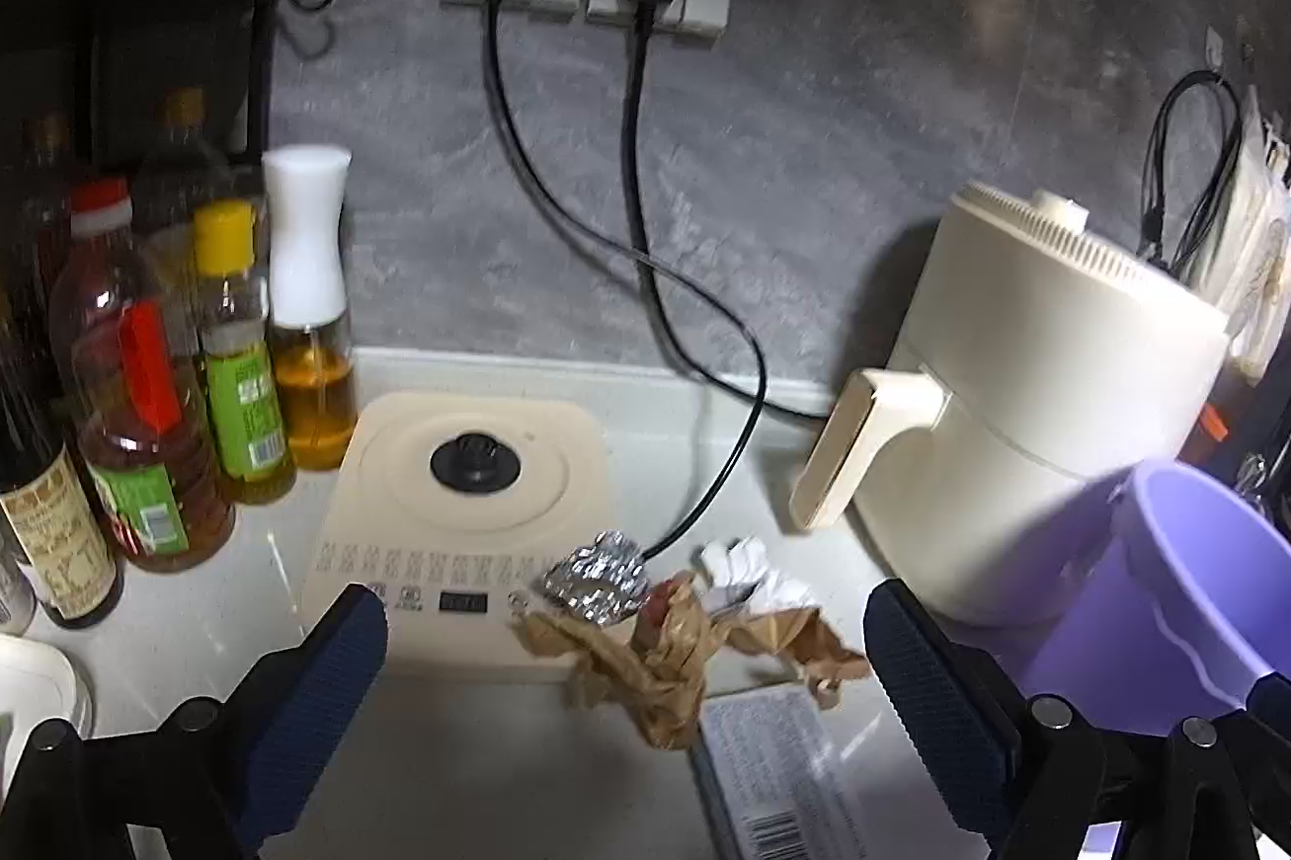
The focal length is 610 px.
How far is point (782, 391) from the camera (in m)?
0.48
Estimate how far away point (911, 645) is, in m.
0.09
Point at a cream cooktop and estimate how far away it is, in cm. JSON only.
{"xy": [465, 518], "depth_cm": 33.3}
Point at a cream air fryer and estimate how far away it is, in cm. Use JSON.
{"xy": [1038, 420], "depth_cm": 27.2}
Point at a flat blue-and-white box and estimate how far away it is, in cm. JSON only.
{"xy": [776, 785], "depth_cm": 22.5}
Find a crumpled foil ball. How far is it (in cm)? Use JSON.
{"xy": [596, 583], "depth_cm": 26.3}
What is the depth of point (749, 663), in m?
0.31
